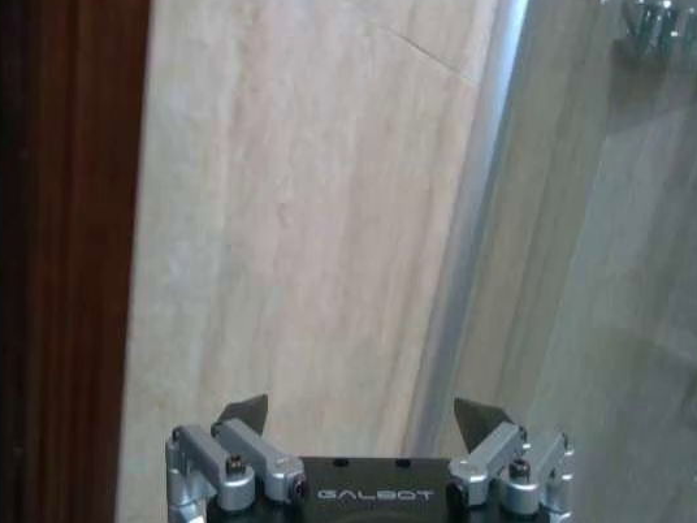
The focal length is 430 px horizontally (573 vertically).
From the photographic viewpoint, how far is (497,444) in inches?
5.41

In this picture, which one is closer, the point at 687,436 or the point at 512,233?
the point at 687,436

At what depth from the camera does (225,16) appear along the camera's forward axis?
1.079ft

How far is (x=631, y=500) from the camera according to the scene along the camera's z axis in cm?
54.9

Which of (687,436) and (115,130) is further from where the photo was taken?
(687,436)

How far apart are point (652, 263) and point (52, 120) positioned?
24.67 inches

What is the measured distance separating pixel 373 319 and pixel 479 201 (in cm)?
22.1

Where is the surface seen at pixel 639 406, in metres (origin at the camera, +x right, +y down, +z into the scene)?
(0.368, 0.138, 0.543)

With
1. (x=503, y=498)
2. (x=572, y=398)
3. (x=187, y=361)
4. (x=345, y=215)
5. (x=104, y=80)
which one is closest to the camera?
(x=503, y=498)

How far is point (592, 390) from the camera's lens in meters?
0.576

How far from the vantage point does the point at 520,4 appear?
61.2 centimetres

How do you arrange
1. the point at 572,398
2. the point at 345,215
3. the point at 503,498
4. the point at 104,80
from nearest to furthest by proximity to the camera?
the point at 503,498 < the point at 104,80 < the point at 345,215 < the point at 572,398

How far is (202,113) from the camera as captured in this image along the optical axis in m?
0.335

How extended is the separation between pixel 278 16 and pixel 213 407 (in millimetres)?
279

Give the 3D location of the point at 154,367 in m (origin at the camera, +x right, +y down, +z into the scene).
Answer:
(-0.166, 0.068, 0.359)

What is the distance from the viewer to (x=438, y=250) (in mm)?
663

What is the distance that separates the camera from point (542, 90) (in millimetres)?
612

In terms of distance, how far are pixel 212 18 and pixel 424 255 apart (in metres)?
0.400

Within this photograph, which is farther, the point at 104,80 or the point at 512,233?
the point at 512,233

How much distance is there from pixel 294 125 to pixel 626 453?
1.705ft

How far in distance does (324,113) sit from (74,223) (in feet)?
0.766

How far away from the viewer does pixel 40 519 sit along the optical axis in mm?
314

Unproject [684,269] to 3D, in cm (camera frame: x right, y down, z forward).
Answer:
(40.1, 0.8, 51.5)
